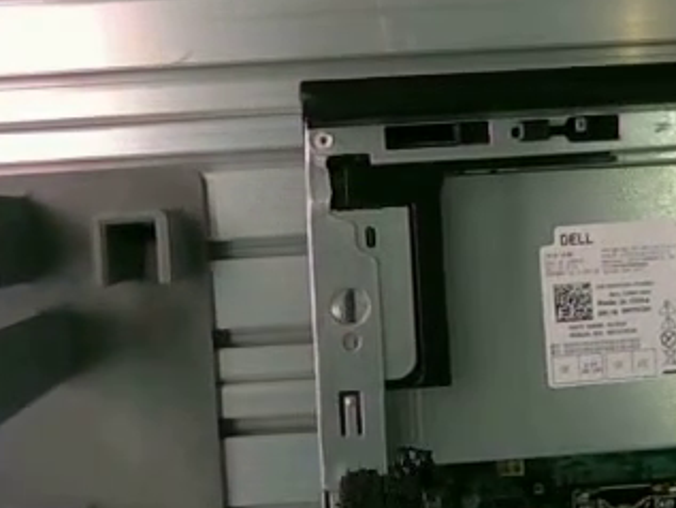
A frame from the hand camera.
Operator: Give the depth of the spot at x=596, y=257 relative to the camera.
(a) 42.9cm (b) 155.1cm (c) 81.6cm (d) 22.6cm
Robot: d
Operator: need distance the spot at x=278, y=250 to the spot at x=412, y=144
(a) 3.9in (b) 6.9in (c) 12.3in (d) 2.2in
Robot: b
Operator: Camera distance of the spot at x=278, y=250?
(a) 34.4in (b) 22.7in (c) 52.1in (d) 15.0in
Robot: d
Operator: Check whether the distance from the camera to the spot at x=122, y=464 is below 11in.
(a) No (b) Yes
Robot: a
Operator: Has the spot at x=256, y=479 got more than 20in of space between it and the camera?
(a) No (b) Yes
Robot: a
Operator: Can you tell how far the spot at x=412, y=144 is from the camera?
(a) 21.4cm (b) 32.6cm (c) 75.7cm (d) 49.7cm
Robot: a
